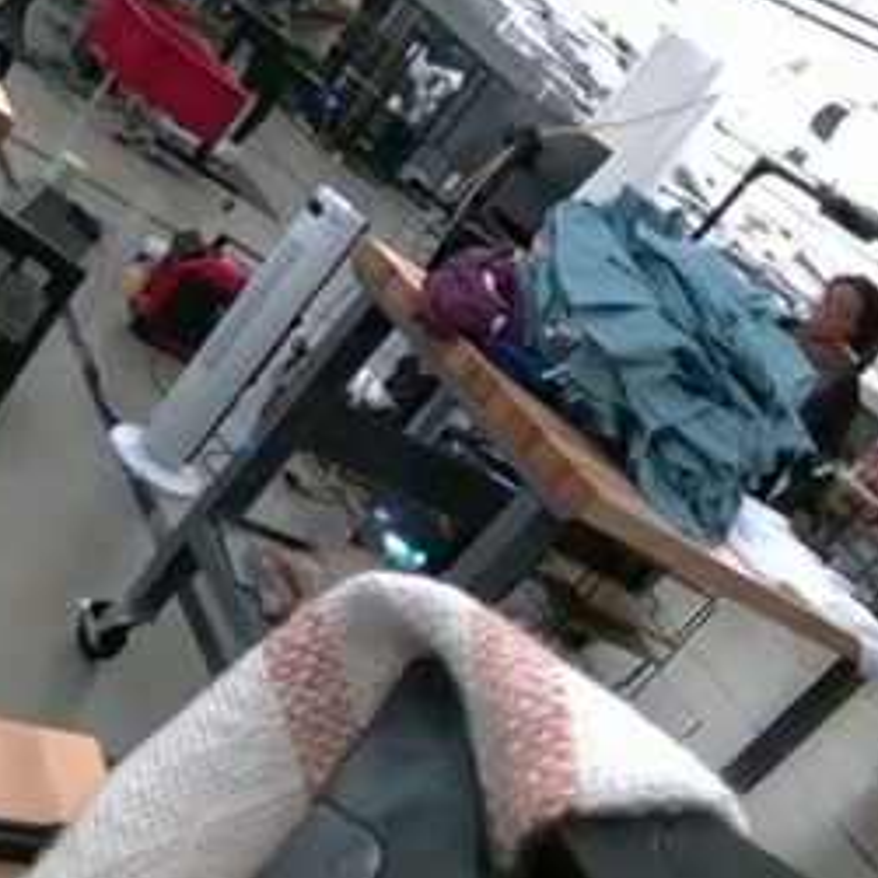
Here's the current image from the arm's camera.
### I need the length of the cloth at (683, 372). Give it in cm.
56 cm

